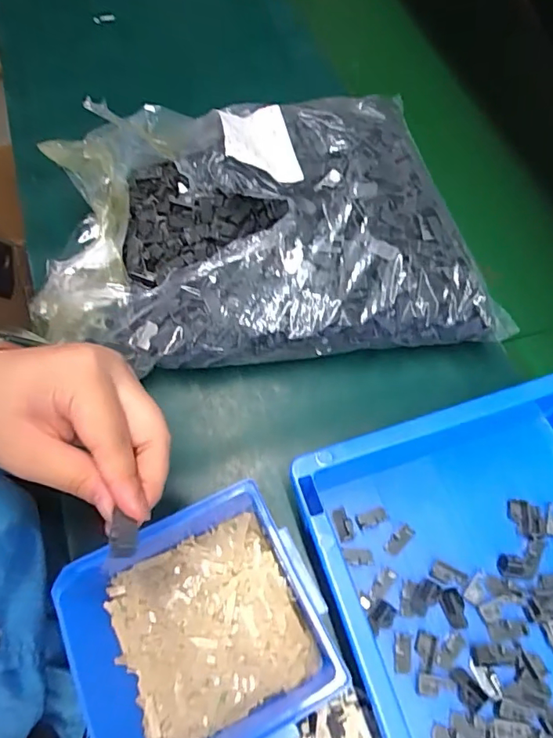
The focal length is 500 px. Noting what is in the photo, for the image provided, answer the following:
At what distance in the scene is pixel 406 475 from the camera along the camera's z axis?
351 mm

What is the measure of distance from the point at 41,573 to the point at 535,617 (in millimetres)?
298

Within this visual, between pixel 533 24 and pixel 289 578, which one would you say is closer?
pixel 289 578

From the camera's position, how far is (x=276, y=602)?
319mm

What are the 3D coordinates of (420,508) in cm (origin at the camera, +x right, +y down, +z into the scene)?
(9.7, 9.4, 34.1)

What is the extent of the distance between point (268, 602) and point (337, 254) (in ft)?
0.780

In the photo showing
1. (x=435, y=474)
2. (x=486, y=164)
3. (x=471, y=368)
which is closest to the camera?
(x=435, y=474)

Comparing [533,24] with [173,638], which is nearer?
[173,638]

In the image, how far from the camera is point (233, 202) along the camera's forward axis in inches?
16.36

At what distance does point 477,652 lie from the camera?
298mm

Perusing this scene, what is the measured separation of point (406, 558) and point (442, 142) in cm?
51.3

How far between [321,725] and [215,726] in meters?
0.061

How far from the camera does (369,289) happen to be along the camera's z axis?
36.3 centimetres

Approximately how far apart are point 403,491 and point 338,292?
0.478 feet

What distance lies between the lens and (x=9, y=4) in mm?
601

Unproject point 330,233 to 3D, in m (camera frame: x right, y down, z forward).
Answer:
(0.039, -0.096, 0.359)

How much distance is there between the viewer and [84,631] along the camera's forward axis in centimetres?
29.7

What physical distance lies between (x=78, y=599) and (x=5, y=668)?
62mm

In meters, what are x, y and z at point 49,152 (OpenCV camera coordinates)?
(-0.185, -0.177, 0.413)

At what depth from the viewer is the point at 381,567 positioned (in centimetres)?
32.4

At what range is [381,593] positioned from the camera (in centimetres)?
31.5

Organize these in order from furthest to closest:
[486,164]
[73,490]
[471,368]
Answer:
[486,164]
[471,368]
[73,490]
